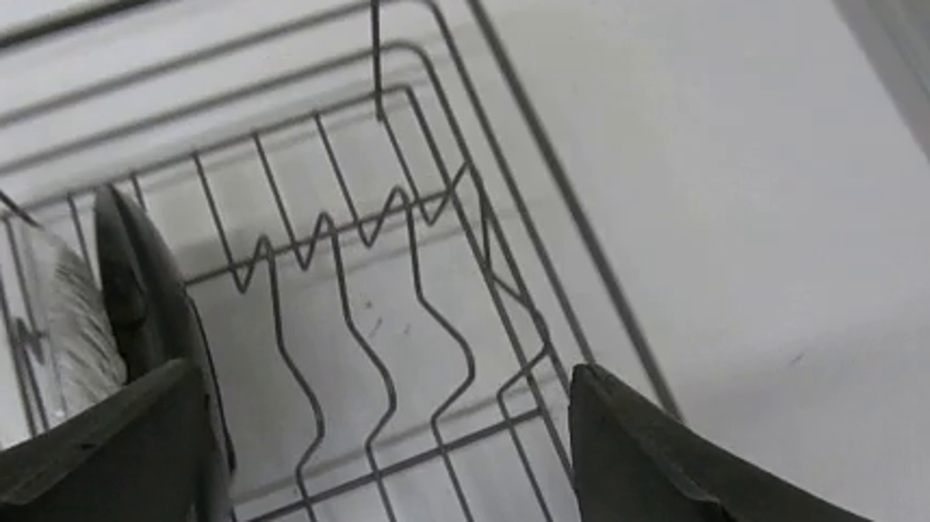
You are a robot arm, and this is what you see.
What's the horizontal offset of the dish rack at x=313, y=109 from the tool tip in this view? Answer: It's 4.8 cm left.
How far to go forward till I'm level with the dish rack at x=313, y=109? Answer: The dish rack at x=313, y=109: 26.0 cm.
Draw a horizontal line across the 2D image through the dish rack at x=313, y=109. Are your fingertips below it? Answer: Yes.
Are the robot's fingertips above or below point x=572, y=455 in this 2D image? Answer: The robot's fingertips appear above point x=572, y=455 in the 2D image.
